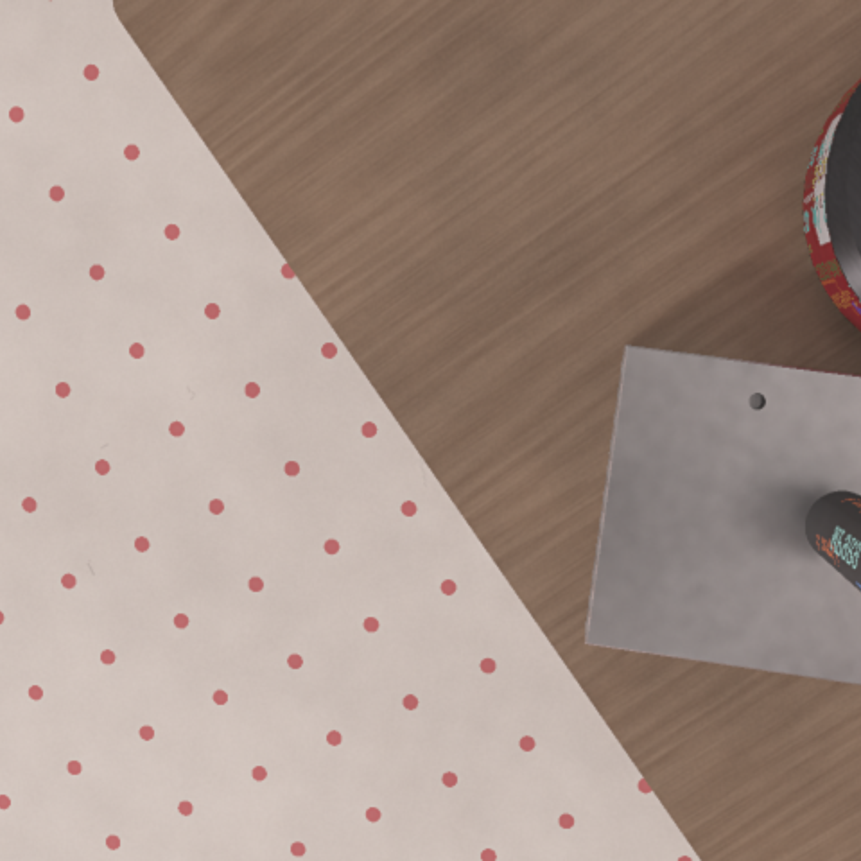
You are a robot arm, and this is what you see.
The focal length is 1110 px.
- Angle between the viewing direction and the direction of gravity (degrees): 9 degrees
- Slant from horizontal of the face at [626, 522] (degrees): 0 degrees
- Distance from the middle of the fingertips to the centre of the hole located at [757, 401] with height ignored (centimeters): 6 centimetres
